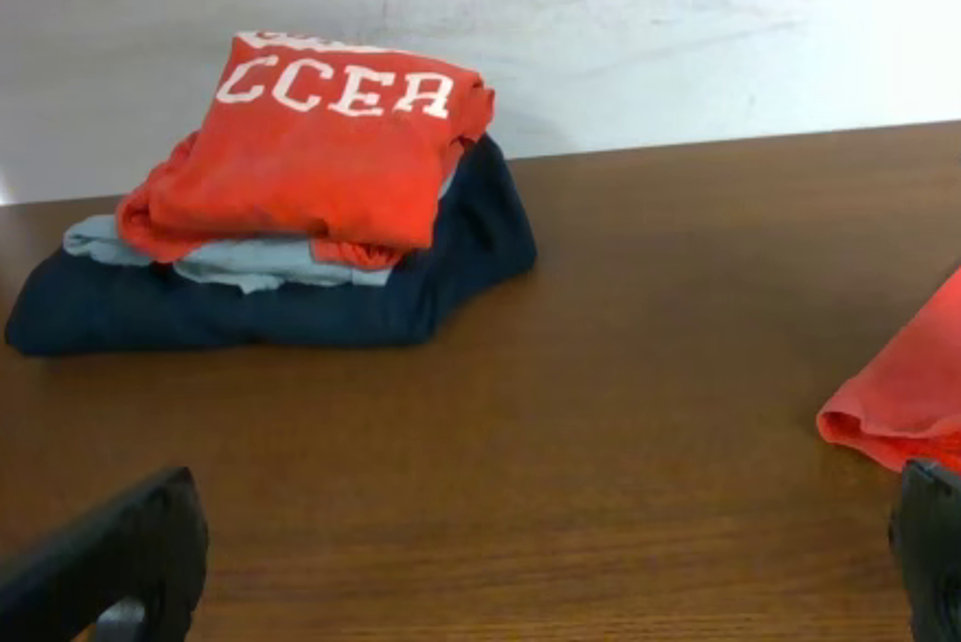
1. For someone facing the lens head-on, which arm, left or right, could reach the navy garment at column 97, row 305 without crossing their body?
right
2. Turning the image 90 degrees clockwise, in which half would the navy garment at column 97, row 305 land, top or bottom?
top
